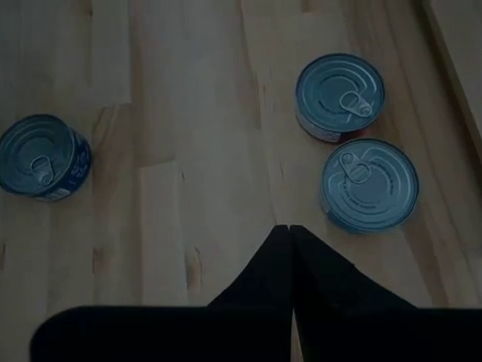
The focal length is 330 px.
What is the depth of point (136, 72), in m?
0.375
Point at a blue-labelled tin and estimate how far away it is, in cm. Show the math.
Pixel: (41, 159)
Edge pixels: (29, 196), (56, 117)
Span in the image = sqrt((56 - 29)^2 + (196 - 117)^2) = 83 px
Real span ≈ 8.2 cm
Distance = focal length * real span / span in the image = 330 * 8.2 / 83 = 32.6 cm
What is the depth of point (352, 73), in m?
0.318
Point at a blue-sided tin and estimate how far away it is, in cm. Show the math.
Pixel: (340, 86)
Edge pixels: (296, 117), (379, 73)
Span in the image = sqrt((379 - 296)^2 + (117 - 73)^2) = 94 px
Real span ≈ 9.0 cm
Distance = focal length * real span / span in the image = 330 * 9.0 / 94 = 31.6 cm
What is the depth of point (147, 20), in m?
0.396
